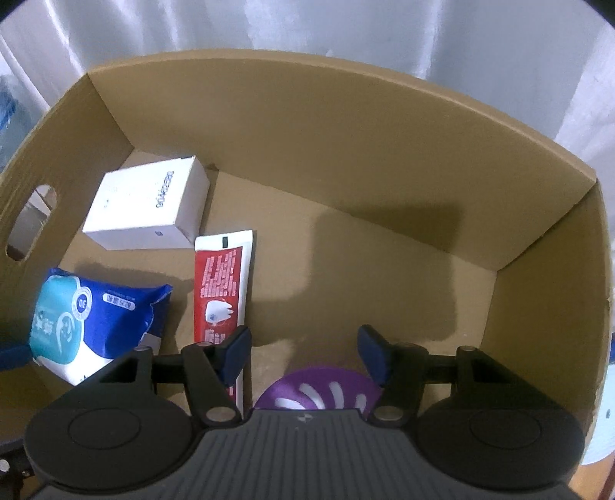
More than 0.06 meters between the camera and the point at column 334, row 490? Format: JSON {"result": false}
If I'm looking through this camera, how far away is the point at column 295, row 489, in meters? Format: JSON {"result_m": 0.034}
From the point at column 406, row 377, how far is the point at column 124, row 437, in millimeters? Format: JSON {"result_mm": 71}
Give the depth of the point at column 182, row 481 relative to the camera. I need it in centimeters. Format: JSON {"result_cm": 3.3}
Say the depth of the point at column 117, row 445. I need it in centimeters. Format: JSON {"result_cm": 3.7}
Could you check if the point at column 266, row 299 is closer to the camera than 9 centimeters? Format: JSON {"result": false}
